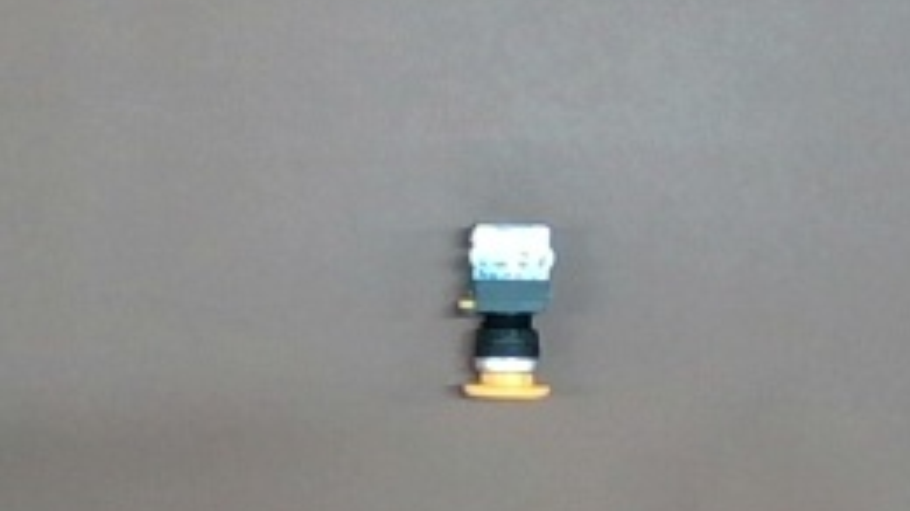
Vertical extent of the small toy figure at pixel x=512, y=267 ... 2.4 cm
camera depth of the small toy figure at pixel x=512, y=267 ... 59.6 cm
